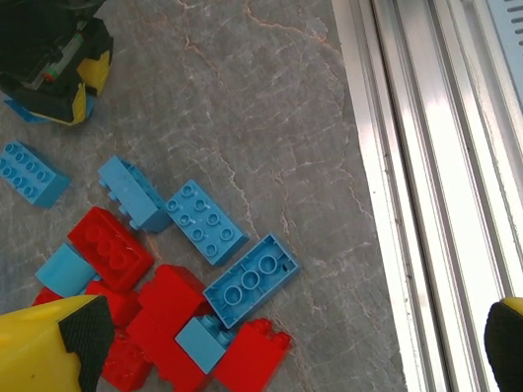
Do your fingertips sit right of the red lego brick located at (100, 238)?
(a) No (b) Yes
b
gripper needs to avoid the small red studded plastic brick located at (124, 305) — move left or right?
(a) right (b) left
a
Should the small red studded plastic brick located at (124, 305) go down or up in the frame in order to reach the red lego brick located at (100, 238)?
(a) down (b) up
b
